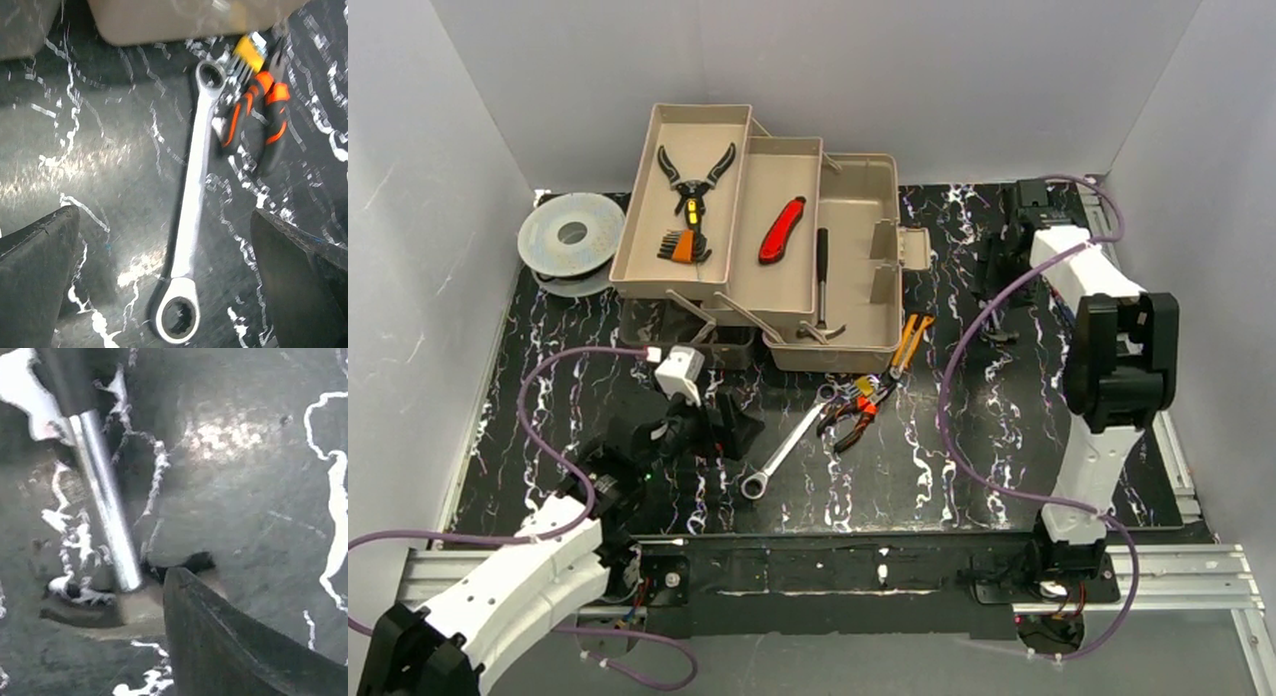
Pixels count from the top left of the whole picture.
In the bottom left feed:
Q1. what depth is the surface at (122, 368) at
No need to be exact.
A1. 172 mm.

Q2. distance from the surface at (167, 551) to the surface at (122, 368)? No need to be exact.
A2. 68 mm.

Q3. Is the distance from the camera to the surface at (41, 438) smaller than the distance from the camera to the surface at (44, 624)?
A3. Yes.

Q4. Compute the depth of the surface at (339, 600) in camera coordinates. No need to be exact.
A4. 221 mm.

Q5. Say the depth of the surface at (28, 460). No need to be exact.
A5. 182 mm.

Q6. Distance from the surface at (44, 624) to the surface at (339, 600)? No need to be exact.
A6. 111 mm.

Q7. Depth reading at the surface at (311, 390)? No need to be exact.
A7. 183 mm.

